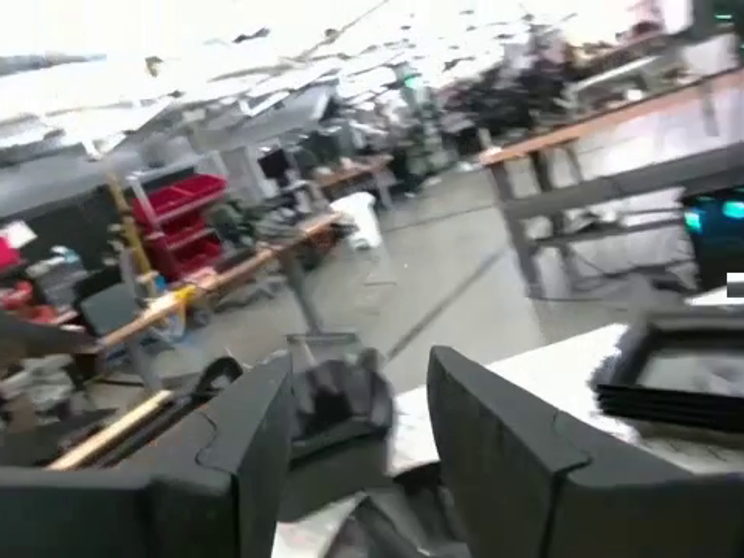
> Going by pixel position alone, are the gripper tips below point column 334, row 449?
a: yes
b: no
b
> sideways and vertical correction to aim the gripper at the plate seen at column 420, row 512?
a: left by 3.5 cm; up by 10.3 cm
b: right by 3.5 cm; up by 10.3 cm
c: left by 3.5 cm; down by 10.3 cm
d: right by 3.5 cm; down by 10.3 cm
d
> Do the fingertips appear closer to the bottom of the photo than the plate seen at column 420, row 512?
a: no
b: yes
a
